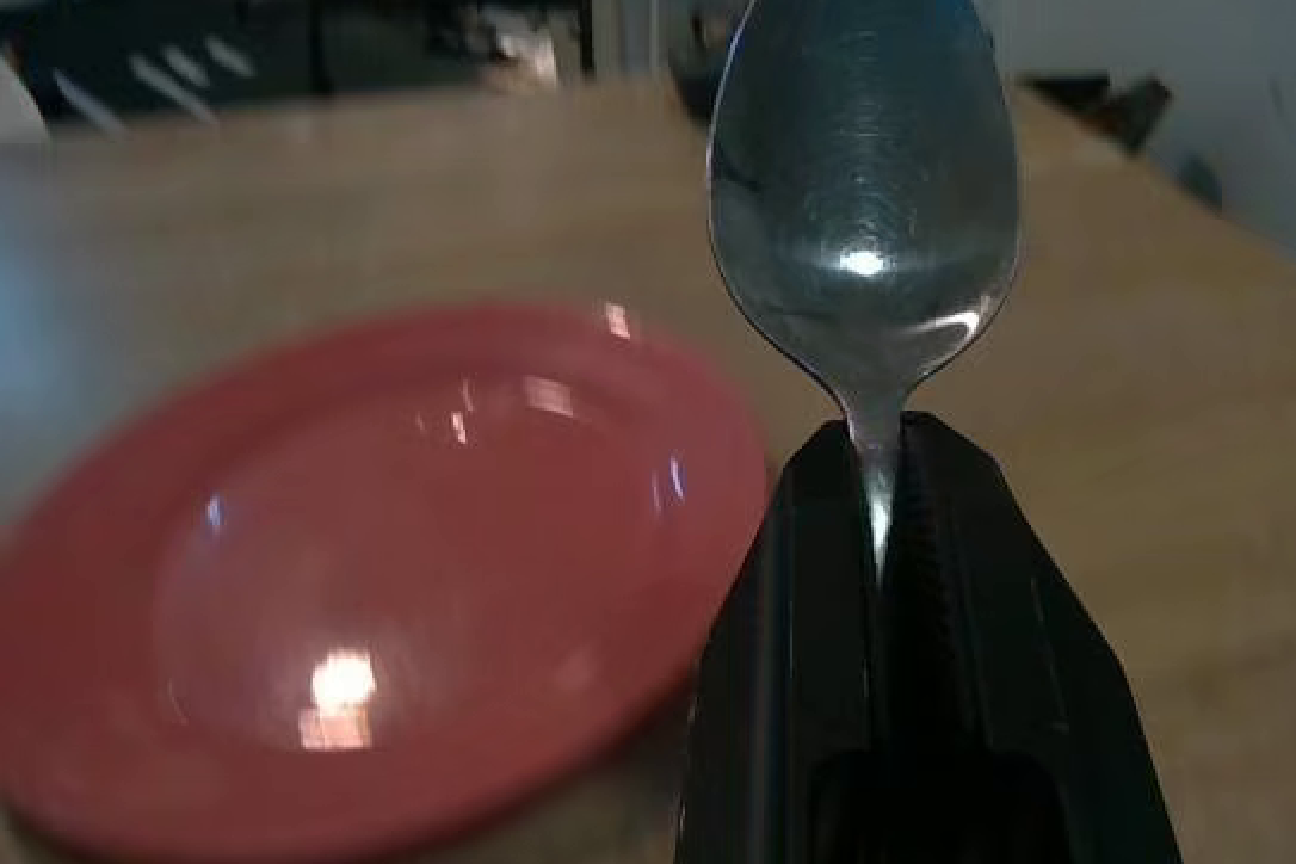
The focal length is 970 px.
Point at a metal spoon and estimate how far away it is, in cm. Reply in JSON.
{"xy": [862, 156], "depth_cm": 12.0}
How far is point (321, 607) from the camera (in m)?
0.261
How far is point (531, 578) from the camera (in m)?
0.269
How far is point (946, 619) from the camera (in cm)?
7.1
